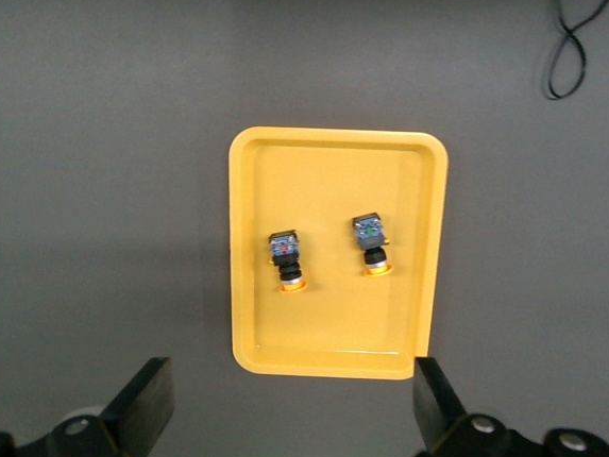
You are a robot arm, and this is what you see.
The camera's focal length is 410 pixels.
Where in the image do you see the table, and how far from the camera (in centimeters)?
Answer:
293,395, 61 cm
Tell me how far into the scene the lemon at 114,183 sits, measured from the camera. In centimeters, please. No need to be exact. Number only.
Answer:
No lemon visible.
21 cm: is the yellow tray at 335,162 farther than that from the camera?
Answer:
Yes.
